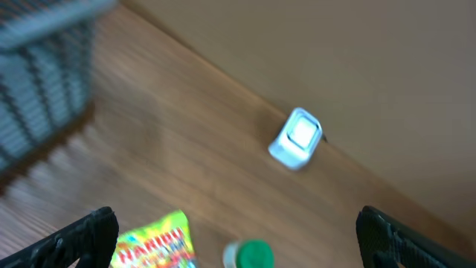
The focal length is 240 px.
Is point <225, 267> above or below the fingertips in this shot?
Point <225, 267> appears below the fingertips in the shot.
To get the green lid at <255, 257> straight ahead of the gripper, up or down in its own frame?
It's down.
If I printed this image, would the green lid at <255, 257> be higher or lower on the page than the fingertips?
In the image, the green lid at <255, 257> appears lower than the fingertips.
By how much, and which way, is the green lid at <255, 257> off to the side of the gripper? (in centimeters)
Estimate: 2.9cm to the right.
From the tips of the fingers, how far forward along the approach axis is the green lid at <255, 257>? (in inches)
8.1in from the fingertips.
